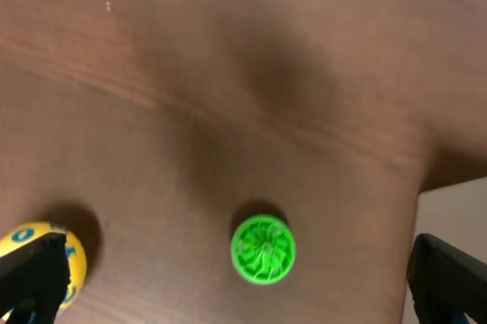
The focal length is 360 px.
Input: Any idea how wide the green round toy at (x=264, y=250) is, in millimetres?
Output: About 51 mm.
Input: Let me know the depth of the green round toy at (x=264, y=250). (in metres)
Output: Approximately 0.281 m.
